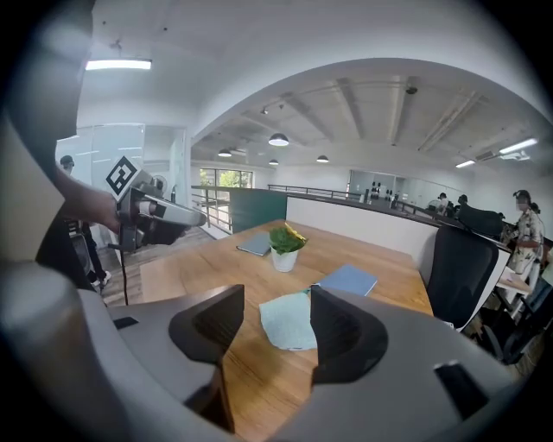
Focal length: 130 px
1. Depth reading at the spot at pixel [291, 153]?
~5.30 m
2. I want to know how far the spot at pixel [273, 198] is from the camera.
~1.14 m
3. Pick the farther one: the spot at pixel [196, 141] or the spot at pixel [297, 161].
the spot at pixel [297, 161]
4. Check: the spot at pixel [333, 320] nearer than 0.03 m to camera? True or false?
false
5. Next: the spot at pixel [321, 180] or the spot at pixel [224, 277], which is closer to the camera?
the spot at pixel [224, 277]
